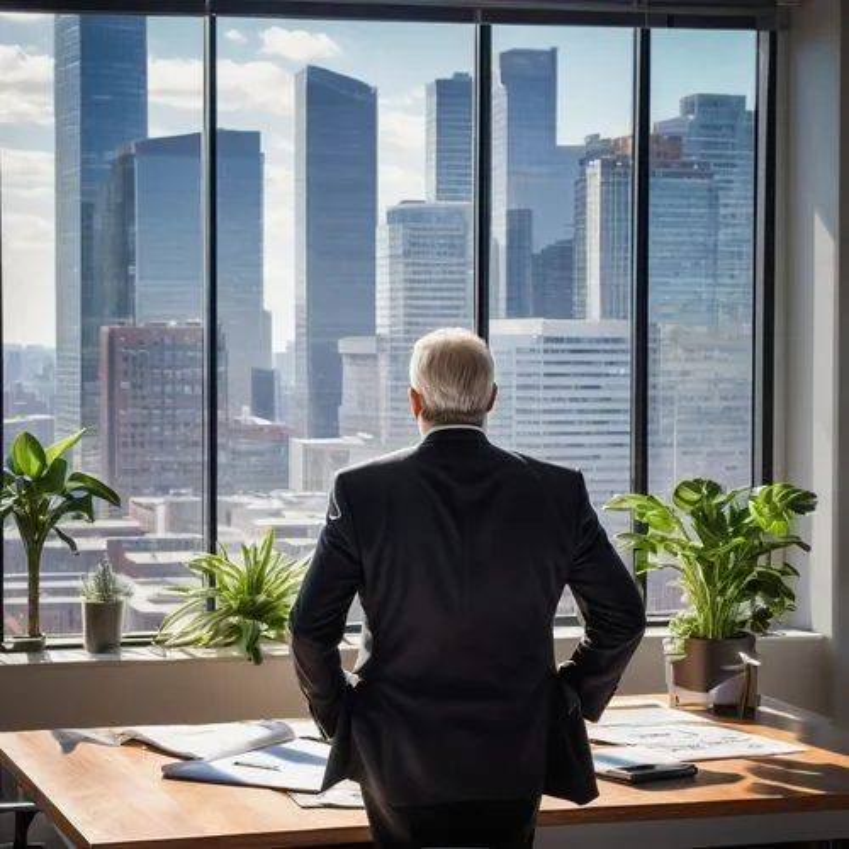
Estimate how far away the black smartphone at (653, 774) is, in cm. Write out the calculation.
Edges: (600, 778), (696, 767)
Physical size across the line of sight: about 19.9 cm
Size in the image = sqrt((696 - 600)^2 + (778 - 767)^2) = 97 px
Focal length: about 1730 px
Depth = focal length * physical size / size in the image = 1730 * 19.9 / 97 = 354.9 cm
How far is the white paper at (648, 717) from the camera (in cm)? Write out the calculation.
Edges: (587, 727), (708, 720)
Physical size across the line of sight: about 30.3 cm
Size in the image = sqrt((708 - 587)^2 + (727 - 720)^2) = 121 px
Depth = focal length * physical size / size in the image = 1730 * 30.3 / 121 = 433.2 cm
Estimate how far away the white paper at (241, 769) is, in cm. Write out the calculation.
Edges: (162, 767), (322, 783)
Physical size across the line of sight: about 33.1 cm
Size in the image = sqrt((322 - 162)^2 + (783 - 767)^2) = 161 px
Depth = focal length * physical size / size in the image = 1730 * 33.1 / 161 = 355.7 cm
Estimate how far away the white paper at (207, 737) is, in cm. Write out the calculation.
Edges: (121, 742), (294, 734)
Physical size across the line of sight: about 38.9 cm
Size in the image = sqrt((294 - 121)^2 + (742 - 734)^2) = 173 px
Depth = focal length * physical size / size in the image = 1730 * 38.9 / 173 = 389.0 cm
